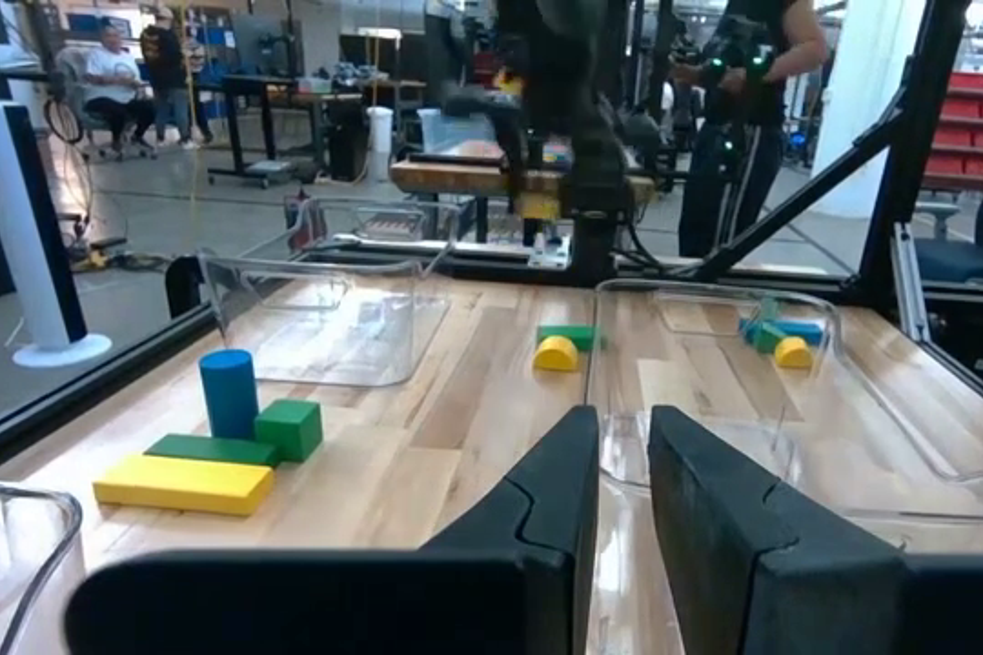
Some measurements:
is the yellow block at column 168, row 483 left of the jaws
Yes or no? yes
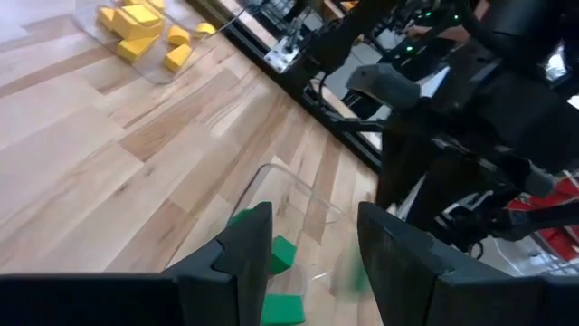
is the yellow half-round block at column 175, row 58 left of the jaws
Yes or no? yes
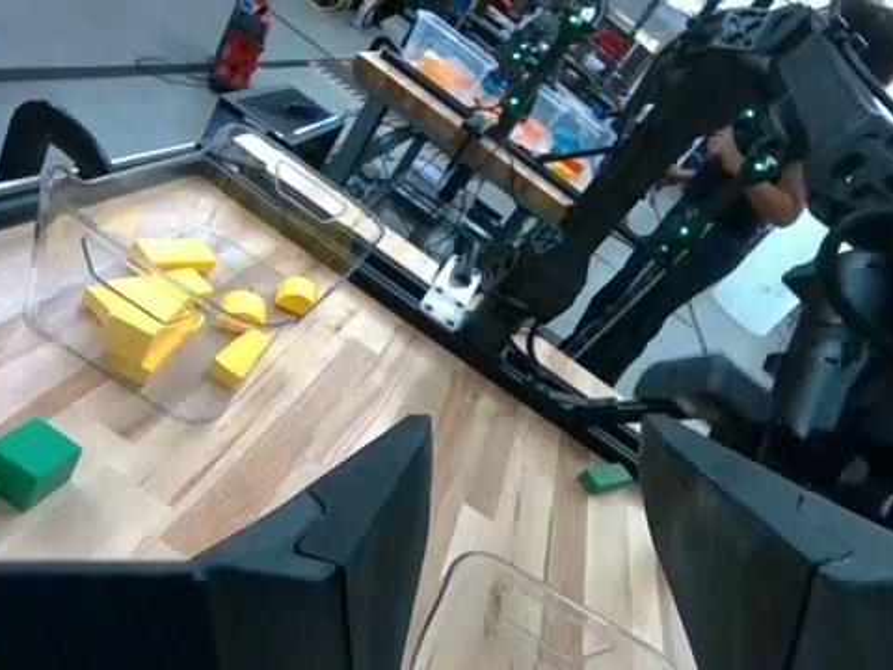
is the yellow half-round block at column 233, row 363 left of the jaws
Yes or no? yes
